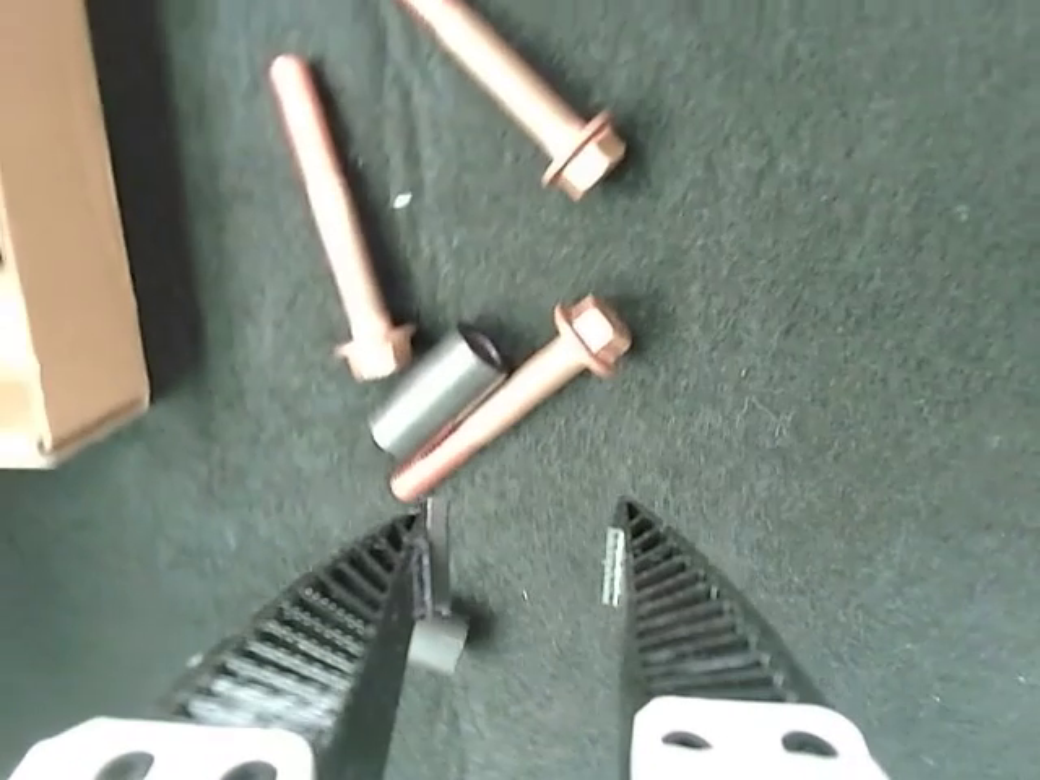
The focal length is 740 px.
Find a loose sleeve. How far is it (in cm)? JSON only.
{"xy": [434, 392], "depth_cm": 16.6}
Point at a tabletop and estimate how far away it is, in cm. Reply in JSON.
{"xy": [844, 325], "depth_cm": 16.8}
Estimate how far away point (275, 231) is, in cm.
17.2
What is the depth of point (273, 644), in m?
0.086
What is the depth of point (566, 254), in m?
0.168
